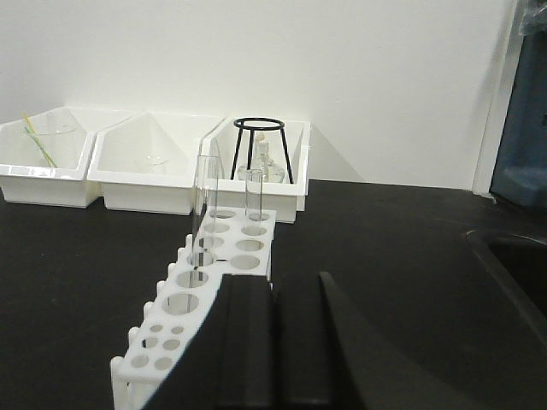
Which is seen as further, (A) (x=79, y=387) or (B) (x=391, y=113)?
(B) (x=391, y=113)

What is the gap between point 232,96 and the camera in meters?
0.780

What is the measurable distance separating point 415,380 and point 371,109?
73.4cm

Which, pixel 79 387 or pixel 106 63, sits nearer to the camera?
pixel 79 387

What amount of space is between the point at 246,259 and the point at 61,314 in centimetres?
20.7

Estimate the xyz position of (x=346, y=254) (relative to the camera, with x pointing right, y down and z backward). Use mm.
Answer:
(95, 82, -542)

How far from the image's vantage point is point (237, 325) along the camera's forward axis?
3.45 inches

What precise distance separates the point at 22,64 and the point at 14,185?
288 millimetres

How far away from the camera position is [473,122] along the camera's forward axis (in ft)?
2.483

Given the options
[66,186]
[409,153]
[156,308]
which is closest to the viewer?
[156,308]

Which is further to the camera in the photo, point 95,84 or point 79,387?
point 95,84

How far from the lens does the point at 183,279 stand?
30.8cm

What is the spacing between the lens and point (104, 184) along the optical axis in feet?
2.031

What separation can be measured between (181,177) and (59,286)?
21.3 centimetres

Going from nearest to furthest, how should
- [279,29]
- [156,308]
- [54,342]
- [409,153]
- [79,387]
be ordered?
[156,308] < [79,387] < [54,342] < [279,29] < [409,153]

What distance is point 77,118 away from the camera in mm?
806

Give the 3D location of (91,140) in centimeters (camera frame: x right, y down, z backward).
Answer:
(-26.5, -7.3, -62.4)

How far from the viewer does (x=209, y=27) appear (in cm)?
74.2

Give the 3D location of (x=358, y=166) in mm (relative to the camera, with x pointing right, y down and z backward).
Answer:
(164, -44, -803)

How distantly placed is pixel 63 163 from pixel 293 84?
1.350ft

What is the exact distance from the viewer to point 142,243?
21.48 inches

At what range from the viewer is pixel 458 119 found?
29.79 inches

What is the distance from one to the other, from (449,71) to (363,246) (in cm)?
37.4
